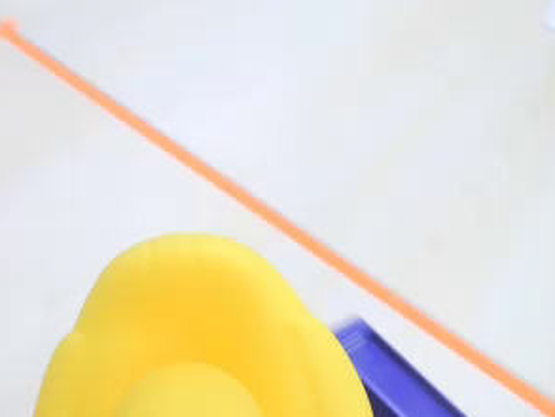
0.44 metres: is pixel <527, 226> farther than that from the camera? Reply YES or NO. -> NO
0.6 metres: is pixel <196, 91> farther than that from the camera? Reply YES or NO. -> NO
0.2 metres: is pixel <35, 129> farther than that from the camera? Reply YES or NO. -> YES
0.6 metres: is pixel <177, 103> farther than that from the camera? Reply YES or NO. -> NO
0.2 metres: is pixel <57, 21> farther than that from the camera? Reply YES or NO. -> YES
